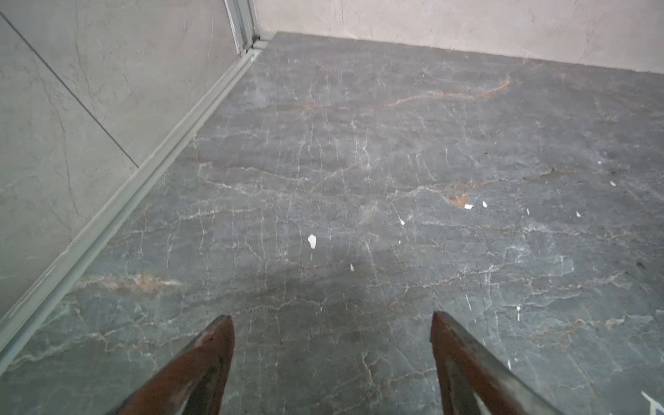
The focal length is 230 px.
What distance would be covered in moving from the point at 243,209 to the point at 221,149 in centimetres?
7.7

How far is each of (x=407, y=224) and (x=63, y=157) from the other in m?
0.292

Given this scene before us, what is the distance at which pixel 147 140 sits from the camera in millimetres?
265

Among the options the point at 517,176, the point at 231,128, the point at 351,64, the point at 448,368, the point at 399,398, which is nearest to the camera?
the point at 448,368

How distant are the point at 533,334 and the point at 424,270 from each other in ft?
0.224

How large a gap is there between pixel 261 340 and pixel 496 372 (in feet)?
0.398

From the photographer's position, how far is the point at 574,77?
303 millimetres

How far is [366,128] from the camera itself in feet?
0.810

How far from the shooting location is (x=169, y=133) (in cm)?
28.7

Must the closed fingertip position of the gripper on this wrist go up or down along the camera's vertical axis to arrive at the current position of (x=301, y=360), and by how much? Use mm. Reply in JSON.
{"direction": "down", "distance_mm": 37}

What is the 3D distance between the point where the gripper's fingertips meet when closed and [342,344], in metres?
0.053

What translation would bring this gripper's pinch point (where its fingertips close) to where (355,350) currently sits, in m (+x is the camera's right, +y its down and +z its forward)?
(0.014, 0.034, 0.041)

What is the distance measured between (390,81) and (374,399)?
30.0cm

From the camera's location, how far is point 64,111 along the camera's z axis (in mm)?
193

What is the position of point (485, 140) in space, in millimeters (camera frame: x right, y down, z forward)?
(156, -55, 236)

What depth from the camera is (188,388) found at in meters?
0.068

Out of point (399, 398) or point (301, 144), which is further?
point (301, 144)

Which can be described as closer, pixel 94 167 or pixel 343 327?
pixel 343 327

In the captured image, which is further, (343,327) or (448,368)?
(343,327)

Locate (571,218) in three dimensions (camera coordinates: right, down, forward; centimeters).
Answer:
(19.2, 1.5, 18.6)

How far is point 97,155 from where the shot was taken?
0.721ft

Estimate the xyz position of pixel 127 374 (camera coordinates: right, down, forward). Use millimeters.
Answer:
(-115, 93, 130)

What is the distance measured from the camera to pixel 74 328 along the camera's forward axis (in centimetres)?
14.3

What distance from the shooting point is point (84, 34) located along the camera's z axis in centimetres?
19.9

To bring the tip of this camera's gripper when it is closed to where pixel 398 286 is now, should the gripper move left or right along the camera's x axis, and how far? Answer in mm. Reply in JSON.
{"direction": "right", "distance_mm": 45}

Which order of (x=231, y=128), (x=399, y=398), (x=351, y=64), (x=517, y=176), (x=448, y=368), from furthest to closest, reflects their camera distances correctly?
(x=351, y=64) > (x=231, y=128) > (x=517, y=176) > (x=399, y=398) > (x=448, y=368)

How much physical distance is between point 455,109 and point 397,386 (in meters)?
0.258
